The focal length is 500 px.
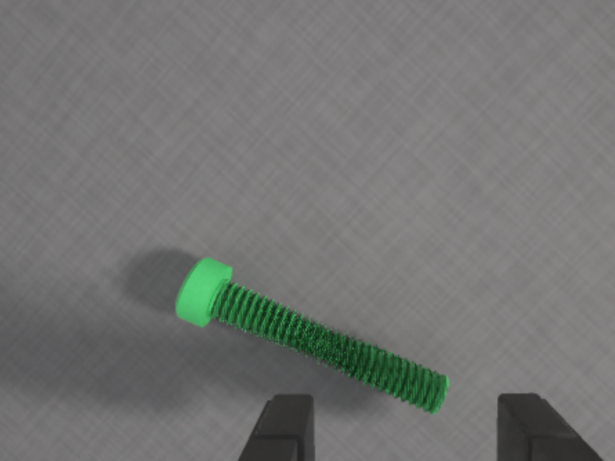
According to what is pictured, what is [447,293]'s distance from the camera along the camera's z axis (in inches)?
5.62

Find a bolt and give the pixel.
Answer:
[270, 322]

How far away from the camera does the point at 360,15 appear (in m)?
0.142

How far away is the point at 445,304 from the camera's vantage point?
0.469 feet

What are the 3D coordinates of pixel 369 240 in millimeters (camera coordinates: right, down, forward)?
(19, 3, 145)

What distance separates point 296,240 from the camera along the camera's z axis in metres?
0.148

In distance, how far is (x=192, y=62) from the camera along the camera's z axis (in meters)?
0.150

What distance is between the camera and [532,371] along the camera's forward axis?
140 millimetres

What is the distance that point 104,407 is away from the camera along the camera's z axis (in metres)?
0.159

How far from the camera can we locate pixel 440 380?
134 mm

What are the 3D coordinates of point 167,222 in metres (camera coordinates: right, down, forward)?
(-0.041, -0.002, 0.153)

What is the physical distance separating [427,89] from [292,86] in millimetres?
39
